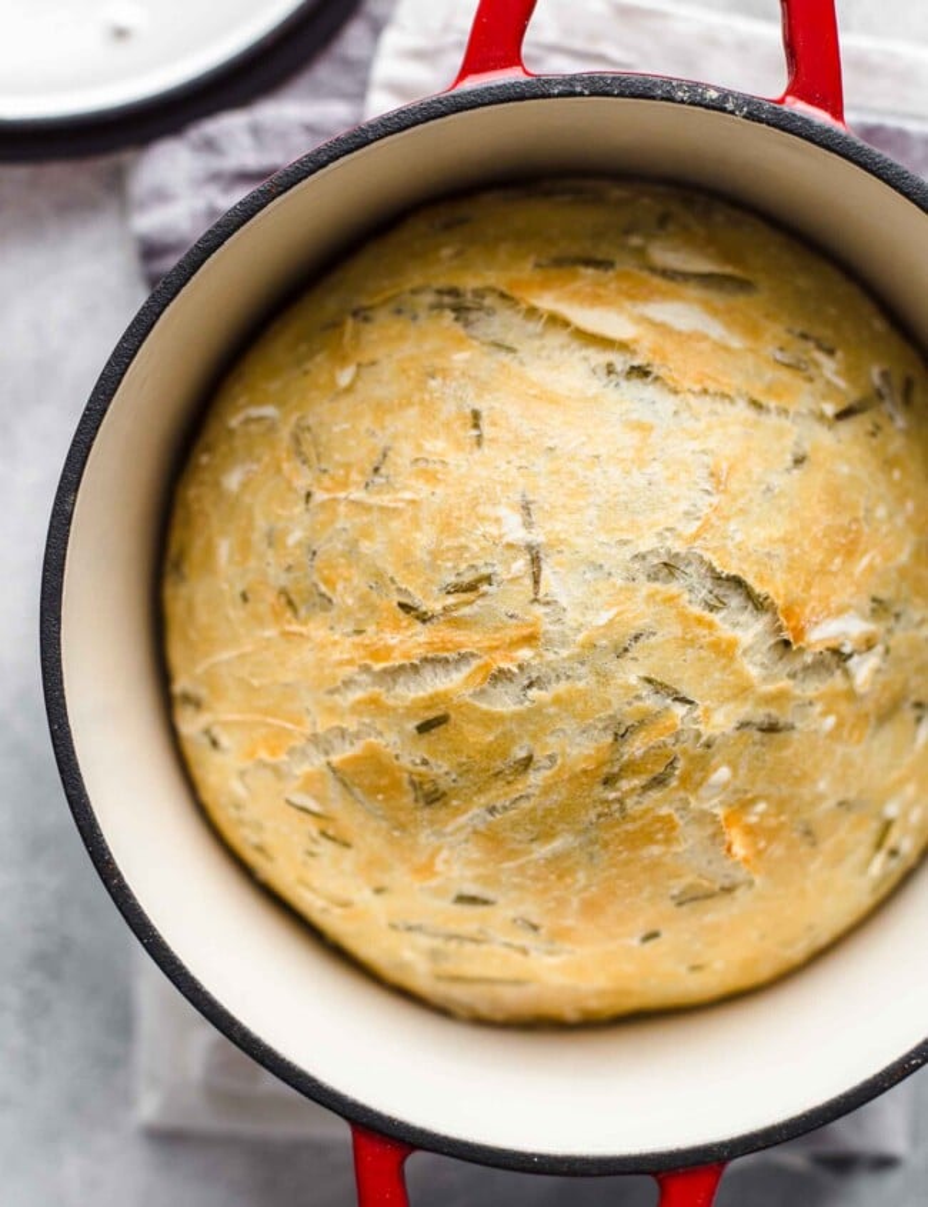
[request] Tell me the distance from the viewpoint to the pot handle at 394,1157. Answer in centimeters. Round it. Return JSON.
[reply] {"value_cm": 46}
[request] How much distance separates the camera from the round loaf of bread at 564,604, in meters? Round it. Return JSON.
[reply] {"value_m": 0.47}
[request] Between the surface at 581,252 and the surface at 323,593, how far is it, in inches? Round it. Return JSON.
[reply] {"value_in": 4}
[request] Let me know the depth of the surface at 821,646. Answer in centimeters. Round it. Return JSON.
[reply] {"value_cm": 47}
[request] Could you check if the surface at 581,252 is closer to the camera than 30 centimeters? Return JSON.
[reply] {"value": false}
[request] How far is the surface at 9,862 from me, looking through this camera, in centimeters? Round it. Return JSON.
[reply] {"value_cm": 62}
